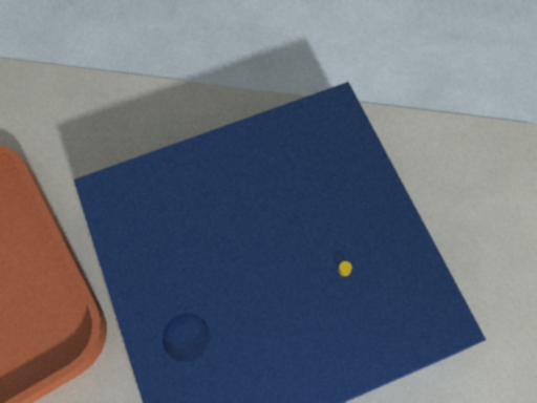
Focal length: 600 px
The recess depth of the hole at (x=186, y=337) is 0.010 metres.
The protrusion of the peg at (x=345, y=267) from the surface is 0.007 metres.
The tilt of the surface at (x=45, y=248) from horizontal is 0°.
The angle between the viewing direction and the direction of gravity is 22°.
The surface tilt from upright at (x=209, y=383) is 90°.
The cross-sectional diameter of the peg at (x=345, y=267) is 0.008 metres.
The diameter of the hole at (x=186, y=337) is 0.030 metres.
